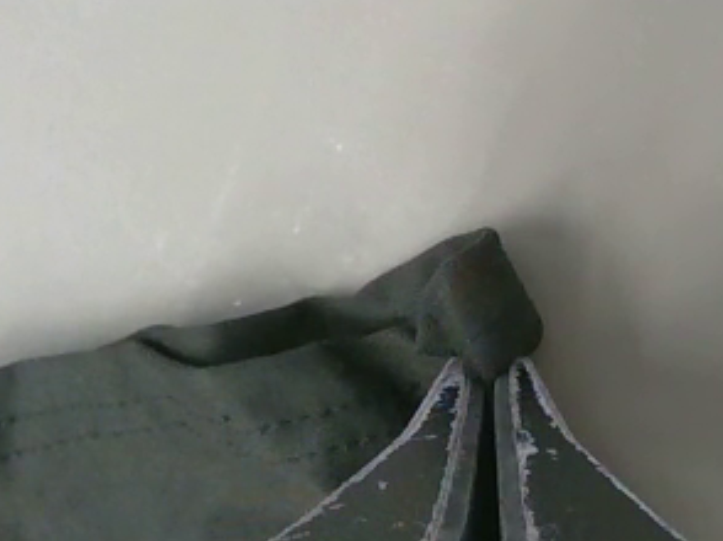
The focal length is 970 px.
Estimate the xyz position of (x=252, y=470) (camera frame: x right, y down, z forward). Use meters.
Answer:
(-0.018, 0.033, 0.166)

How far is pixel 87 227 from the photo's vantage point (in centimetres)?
18.6

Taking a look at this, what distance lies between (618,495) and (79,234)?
0.126 metres

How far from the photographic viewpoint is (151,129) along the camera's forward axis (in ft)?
0.579

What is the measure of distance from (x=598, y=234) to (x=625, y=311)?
12 millimetres

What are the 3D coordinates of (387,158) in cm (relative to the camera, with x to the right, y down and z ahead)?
(0.4, -1.8, 15.4)

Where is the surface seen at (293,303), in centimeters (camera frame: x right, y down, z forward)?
(-1.1, 0.5, 16.2)

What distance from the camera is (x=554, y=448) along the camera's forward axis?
4.03 inches

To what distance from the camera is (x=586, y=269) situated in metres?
0.138

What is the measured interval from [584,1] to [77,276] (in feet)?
0.351

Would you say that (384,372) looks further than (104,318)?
No

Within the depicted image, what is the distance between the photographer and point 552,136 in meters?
0.139

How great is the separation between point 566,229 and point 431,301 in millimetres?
22

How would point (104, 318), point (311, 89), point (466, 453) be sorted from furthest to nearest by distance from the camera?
point (104, 318) > point (311, 89) > point (466, 453)

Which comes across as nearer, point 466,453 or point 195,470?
point 466,453

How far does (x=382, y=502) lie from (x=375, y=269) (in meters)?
0.070

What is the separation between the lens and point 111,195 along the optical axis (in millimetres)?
183

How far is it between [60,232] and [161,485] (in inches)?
2.01

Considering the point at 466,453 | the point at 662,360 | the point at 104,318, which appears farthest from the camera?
the point at 104,318

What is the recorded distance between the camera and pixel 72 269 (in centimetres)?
18.9

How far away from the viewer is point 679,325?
0.132 m

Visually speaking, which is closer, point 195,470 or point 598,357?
point 598,357

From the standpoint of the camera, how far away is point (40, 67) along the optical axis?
18.9 centimetres
